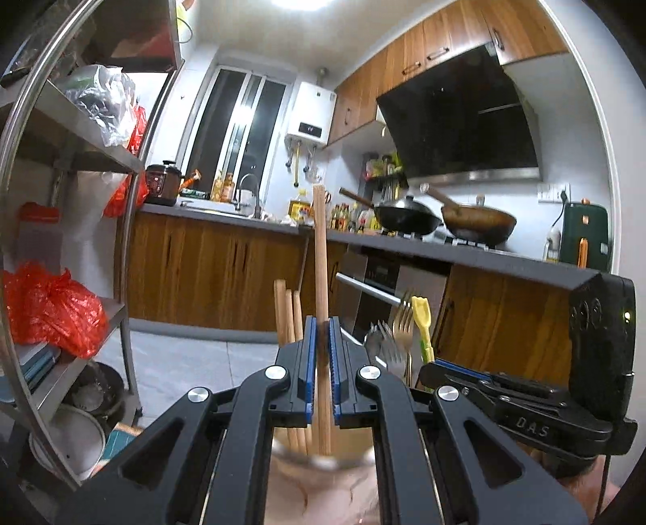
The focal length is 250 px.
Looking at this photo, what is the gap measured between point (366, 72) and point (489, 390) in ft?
6.674

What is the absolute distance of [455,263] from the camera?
1.820 feet

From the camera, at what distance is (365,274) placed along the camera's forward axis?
3.128ft

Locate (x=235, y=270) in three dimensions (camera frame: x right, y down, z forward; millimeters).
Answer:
(-500, 32, 1416)

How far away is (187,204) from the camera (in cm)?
164.2

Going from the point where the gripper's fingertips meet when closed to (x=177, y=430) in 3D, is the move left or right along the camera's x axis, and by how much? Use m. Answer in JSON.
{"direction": "left", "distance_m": 0.042}

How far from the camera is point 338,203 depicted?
1901mm

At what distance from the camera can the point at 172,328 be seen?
4.274ft

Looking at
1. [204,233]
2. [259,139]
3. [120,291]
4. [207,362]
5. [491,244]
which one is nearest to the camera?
[120,291]

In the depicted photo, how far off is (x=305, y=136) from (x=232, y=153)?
0.648 m

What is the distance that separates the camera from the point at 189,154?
5.755ft

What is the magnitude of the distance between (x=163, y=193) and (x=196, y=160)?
2.253 ft

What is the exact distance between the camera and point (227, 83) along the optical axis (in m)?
1.734

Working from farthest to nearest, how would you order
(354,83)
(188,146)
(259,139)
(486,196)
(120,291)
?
(259,139)
(188,146)
(354,83)
(486,196)
(120,291)

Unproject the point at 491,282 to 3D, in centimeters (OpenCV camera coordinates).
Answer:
(39.5, 4.1, 47.5)

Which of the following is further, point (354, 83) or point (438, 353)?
point (354, 83)

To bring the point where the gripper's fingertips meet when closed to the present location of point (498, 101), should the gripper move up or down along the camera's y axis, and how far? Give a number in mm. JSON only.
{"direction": "up", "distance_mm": 721}

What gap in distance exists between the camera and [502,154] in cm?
80.8

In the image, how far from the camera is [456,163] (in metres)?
1.084

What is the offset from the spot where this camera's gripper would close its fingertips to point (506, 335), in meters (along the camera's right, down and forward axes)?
(0.406, 0.118, 0.283)

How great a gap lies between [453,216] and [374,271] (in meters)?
0.361

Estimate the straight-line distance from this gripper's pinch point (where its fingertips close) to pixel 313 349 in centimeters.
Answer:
3.5

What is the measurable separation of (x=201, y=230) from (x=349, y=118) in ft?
4.277

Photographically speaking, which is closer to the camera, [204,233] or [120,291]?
[120,291]

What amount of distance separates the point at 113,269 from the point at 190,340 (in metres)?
0.661

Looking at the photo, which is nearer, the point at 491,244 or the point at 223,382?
the point at 491,244

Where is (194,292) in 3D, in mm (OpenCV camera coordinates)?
(-740, 163, 1334)
